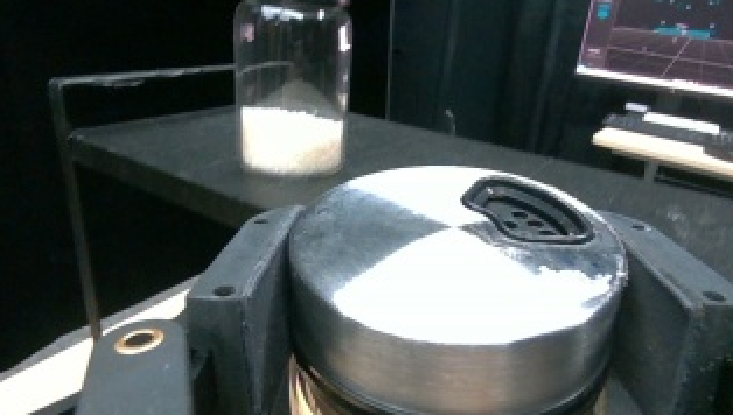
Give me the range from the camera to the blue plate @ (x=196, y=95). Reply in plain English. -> I'd need a view that shows the blue plate, and this one doesn't.
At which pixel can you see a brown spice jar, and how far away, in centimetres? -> (x=456, y=278), 7.7 cm
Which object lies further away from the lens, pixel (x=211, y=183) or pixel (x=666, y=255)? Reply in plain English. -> The more distant is pixel (x=211, y=183).
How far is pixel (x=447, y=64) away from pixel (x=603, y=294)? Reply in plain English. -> 156.0 cm
